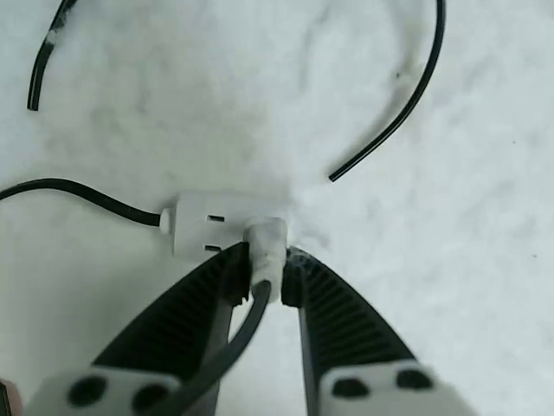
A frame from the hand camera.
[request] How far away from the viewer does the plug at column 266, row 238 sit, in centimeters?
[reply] 13.1
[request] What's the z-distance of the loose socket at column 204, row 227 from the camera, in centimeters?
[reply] 16.3
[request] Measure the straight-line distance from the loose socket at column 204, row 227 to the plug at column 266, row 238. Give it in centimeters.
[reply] 4.1
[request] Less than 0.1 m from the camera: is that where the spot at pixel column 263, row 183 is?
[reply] no
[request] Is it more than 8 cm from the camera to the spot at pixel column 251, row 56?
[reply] yes
